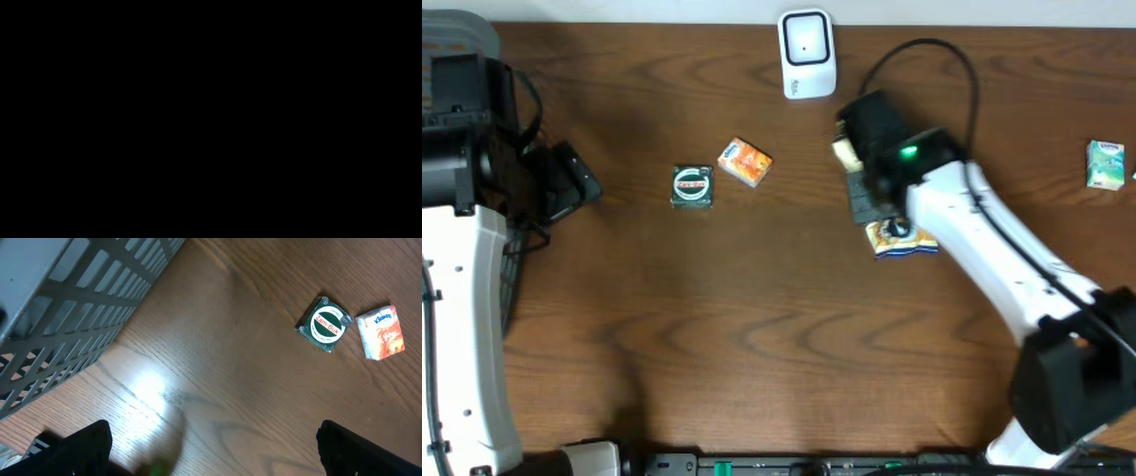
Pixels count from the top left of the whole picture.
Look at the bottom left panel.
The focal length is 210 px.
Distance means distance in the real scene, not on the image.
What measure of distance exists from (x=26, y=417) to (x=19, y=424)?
0.053 ft

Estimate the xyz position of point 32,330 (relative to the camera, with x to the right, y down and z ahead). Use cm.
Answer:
(-10.2, -1.6, 12.0)

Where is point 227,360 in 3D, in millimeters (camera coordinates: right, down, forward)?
(25, 5, 352)

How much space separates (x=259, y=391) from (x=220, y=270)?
20.5 cm

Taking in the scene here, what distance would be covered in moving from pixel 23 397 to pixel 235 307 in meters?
0.277

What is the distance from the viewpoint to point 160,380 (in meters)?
0.352

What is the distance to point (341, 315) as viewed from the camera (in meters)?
0.324

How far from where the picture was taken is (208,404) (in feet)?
1.187

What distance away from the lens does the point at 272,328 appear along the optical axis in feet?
1.138

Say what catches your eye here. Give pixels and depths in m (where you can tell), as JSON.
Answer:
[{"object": "grey mesh basket", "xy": [73, 311]}, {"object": "orange tissue pack", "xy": [382, 332], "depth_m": 0.323}, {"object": "round green tin", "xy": [323, 324], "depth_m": 0.326}]

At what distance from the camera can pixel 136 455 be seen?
37.0 cm

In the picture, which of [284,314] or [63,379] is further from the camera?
[284,314]

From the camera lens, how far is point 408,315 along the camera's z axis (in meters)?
0.353

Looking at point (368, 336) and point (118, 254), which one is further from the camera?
point (368, 336)

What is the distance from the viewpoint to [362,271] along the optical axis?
0.339 metres

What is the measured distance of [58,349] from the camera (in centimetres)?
17.3

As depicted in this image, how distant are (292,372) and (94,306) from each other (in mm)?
303

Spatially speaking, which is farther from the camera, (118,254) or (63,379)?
(63,379)
